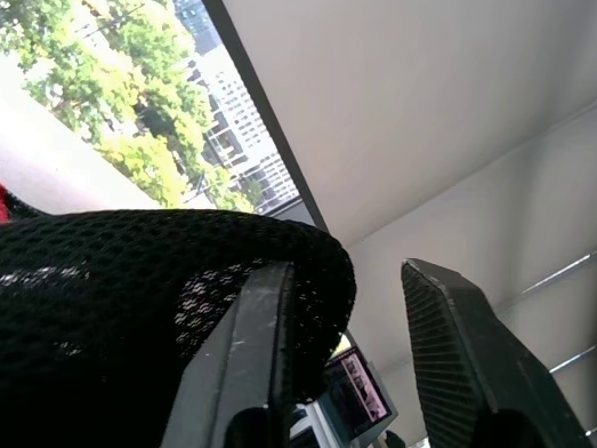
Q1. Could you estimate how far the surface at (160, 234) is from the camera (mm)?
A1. 99

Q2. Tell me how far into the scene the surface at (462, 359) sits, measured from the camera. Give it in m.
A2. 0.063

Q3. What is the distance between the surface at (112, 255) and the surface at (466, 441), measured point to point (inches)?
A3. 2.9

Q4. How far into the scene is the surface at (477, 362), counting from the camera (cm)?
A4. 6.1

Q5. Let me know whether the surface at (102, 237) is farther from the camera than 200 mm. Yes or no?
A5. No

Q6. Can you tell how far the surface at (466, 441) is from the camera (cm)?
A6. 6.0

